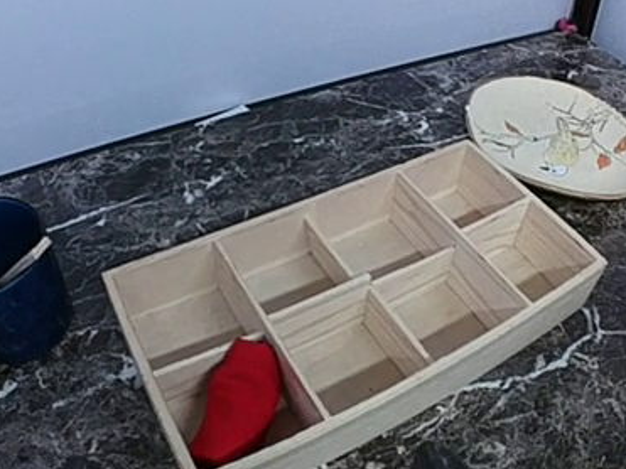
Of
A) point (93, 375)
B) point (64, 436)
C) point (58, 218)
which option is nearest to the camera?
point (64, 436)

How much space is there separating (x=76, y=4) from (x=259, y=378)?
0.361 m

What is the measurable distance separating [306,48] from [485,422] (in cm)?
42.7

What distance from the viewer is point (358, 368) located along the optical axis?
37.7cm

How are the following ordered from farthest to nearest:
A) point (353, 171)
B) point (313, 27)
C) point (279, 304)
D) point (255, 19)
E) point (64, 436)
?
1. point (313, 27)
2. point (255, 19)
3. point (353, 171)
4. point (279, 304)
5. point (64, 436)

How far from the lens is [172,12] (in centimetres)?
50.7

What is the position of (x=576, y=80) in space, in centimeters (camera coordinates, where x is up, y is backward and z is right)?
(18.4, -66.0, 33.4)

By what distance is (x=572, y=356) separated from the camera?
38.8 cm

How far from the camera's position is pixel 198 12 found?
52.0 cm

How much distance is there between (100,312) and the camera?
398mm

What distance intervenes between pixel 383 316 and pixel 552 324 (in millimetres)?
131

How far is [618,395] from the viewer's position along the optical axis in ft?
1.193

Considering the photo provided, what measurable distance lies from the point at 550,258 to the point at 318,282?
0.180 meters

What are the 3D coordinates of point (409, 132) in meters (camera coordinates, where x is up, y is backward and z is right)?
(0.100, -0.564, 0.096)

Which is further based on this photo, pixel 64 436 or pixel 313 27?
pixel 313 27

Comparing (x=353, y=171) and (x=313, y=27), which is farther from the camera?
(x=313, y=27)

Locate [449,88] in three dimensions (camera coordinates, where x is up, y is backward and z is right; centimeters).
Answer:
(16.0, -62.6, 15.6)

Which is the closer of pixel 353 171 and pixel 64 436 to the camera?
pixel 64 436

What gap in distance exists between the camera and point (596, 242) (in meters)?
0.466

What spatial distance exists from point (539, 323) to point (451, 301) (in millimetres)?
71

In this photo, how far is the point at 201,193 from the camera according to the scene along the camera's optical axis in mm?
491

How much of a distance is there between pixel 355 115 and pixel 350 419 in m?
0.359

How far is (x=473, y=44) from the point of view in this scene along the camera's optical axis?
2.401 feet
